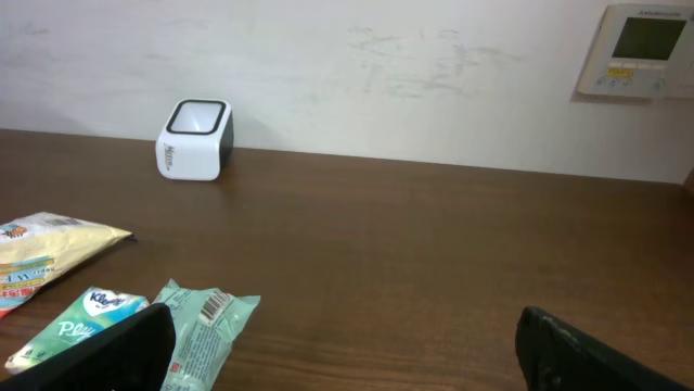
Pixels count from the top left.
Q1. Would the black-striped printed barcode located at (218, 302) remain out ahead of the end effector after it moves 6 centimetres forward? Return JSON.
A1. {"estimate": true}

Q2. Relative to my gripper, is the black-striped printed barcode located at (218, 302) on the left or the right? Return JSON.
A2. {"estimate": "left"}

